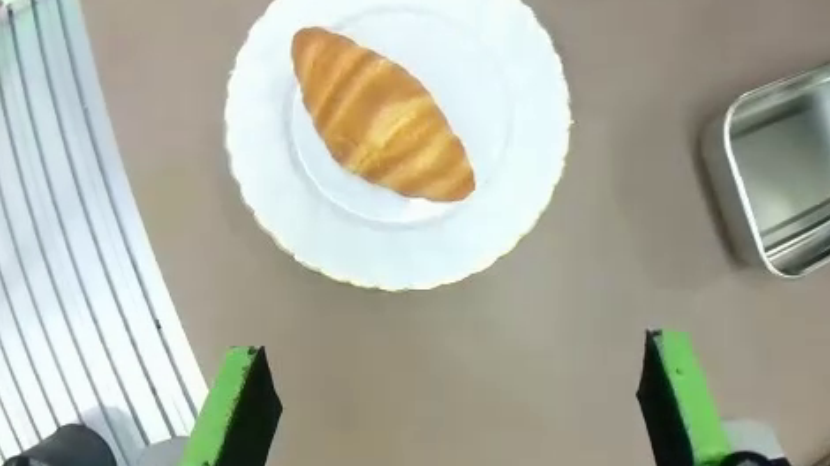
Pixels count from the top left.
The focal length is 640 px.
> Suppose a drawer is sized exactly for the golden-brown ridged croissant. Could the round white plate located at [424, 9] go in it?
No.
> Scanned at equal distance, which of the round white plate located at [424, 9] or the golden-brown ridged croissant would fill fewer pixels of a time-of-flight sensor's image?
The golden-brown ridged croissant.
